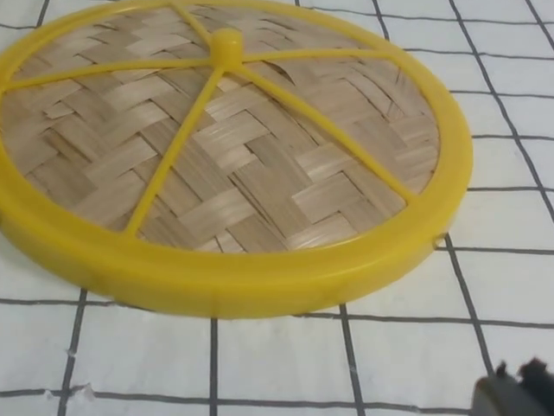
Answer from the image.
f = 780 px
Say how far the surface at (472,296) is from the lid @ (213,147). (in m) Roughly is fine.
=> 0.11 meters
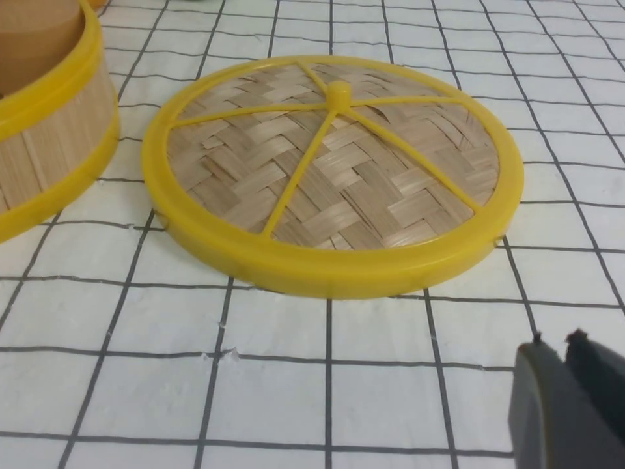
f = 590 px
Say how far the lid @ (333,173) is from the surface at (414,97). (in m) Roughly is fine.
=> 0.10 meters
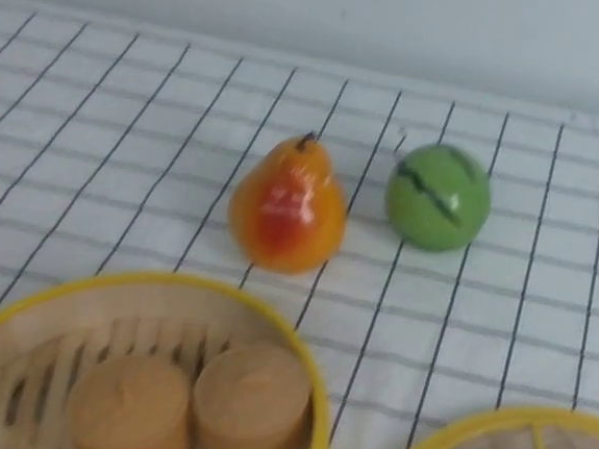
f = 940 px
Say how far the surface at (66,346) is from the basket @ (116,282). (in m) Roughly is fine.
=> 0.05 meters
